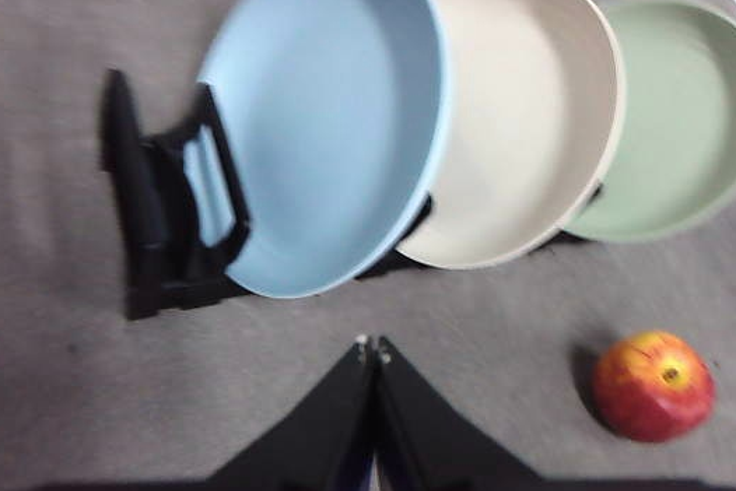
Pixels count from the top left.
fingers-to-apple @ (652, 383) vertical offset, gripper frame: 6.6 in down.
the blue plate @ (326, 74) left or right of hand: Left.
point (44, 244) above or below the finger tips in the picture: Above.
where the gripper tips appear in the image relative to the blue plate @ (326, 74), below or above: Below.
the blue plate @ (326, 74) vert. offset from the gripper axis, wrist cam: 1.0 in up.
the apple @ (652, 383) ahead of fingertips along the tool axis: 9.5 in.
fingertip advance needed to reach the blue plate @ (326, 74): 11.0 in.
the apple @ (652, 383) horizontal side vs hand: Right.
